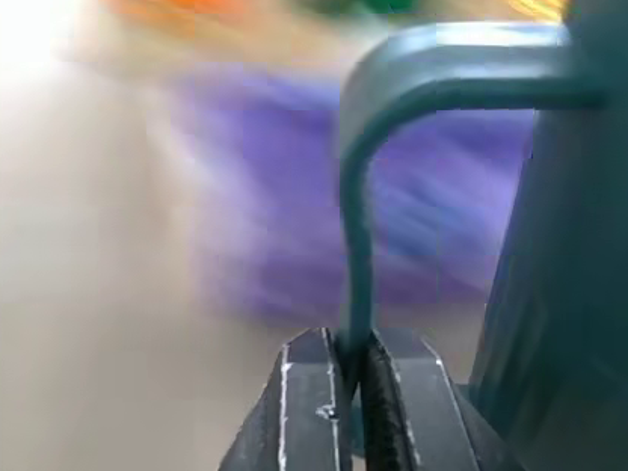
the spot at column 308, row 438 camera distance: 0.06m
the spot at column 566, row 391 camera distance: 0.09m
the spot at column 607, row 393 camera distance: 0.08m
